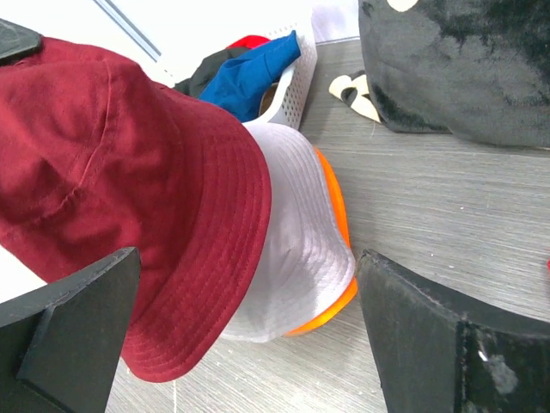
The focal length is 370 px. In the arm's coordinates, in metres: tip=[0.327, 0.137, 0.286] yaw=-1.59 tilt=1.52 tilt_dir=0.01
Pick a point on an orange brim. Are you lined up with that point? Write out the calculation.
Orange brim: pixel (333, 188)
Spot straight below the gripper: (412, 381)
Error right in the picture ≈ -0.010 m
Error up in the picture ≈ 0.157 m
Picture right, in the arm's axes = (cos(yaw), sin(yaw)) = (cos(-1.59), sin(-1.59)) = (-0.019, -1.000)
Picture up, in the arm's axes = (-sin(yaw), cos(yaw)) = (1.000, -0.019)
Move = error right × picture right + error up × picture up = -0.010 × (-0.019, -1.000) + 0.157 × (1.000, -0.019) = (0.157, 0.007) m
New position = tip + move = (0.327, 0.137) + (0.157, 0.007) = (0.484, 0.144) m
Distance to move = √(0.157² + 0.007²) = 0.157 m
Lined up (within 0.02 m)? 0.157 ≥ 0.02, so no
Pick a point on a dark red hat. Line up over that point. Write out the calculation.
Dark red hat: pixel (103, 165)
Spot straight below the gripper: (412, 381)
Error right in the picture ≈ -0.072 m
Error up in the picture ≈ 0.063 m
Picture right, in the arm's axes = (cos(yaw), sin(yaw)) = (cos(-1.59), sin(-1.59)) = (-0.019, -1.000)
Picture up, in the arm's axes = (-sin(yaw), cos(yaw)) = (1.000, -0.019)
Move = error right × picture right + error up × picture up = -0.072 × (-0.019, -1.000) + 0.063 × (1.000, -0.019) = (0.064, 0.071) m
New position = tip + move = (0.327, 0.137) + (0.064, 0.071) = (0.391, 0.208) m
Distance to move = √(0.064² + 0.071²) = 0.096 m
Lined up already (within 0.02 m)? 0.096 ≥ 0.02, so no
